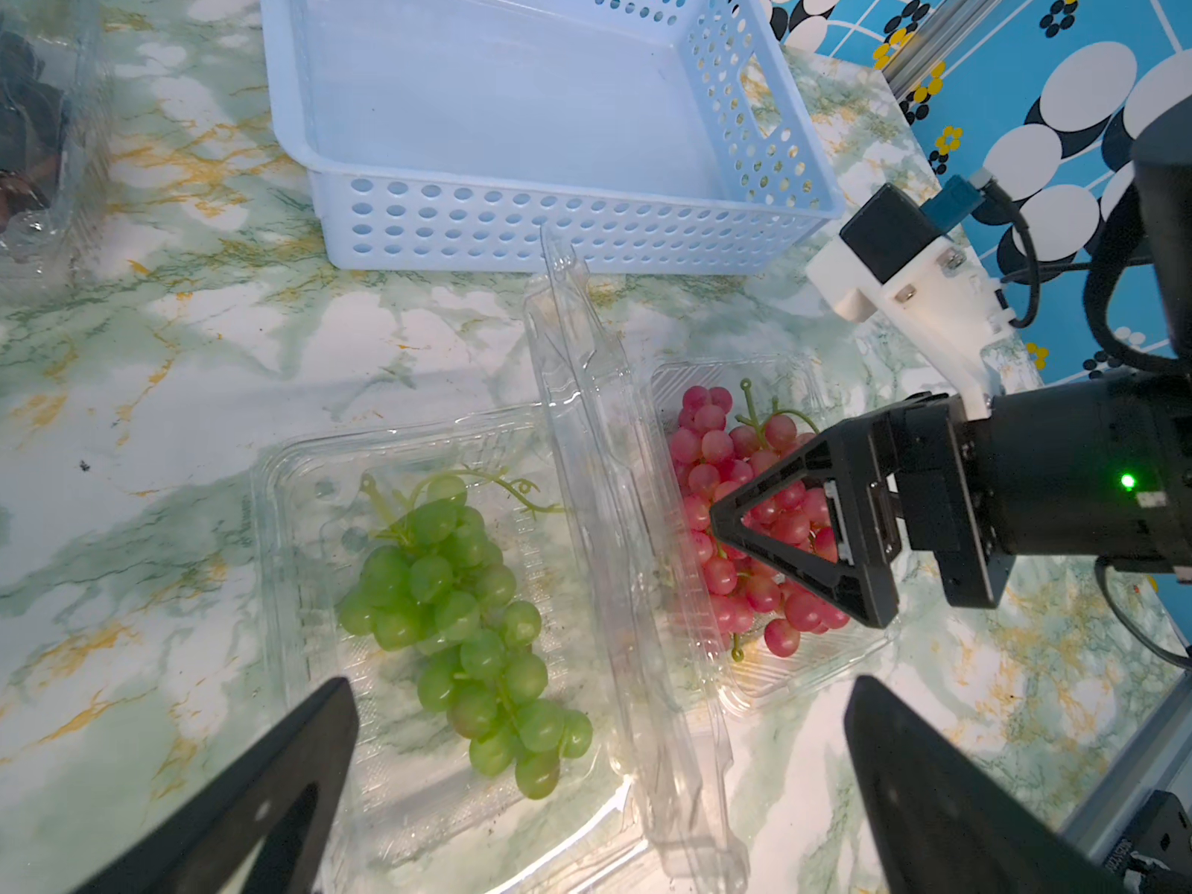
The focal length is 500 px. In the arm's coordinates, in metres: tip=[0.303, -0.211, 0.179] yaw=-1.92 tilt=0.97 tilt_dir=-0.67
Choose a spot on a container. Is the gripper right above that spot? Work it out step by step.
Container: pixel (614, 122)
Going straight down, the gripper lands at: (454, 681)
Gap right in the image ≈ 0.089 m
Gap up in the image ≈ 0.379 m
Image right, in the arm's axes = (cos(yaw), sin(yaw)) = (cos(-1.92), sin(-1.92)) = (-0.342, -0.940)
Image up, in the arm's axes = (-sin(yaw), cos(yaw)) = (0.940, -0.342)
Move = gap right × image right + gap up × image up = 0.089 × (-0.342, -0.940) + 0.379 × (0.940, -0.342) = (0.326, -0.213) m
Goal = tip + move = (0.303, -0.211) + (0.326, -0.213) = (0.629, -0.424) m
Length of the move = √(0.326² + (-0.213)²) = 0.389 m
Lined up (within 0.02 m)? 0.389 ≥ 0.02, so no
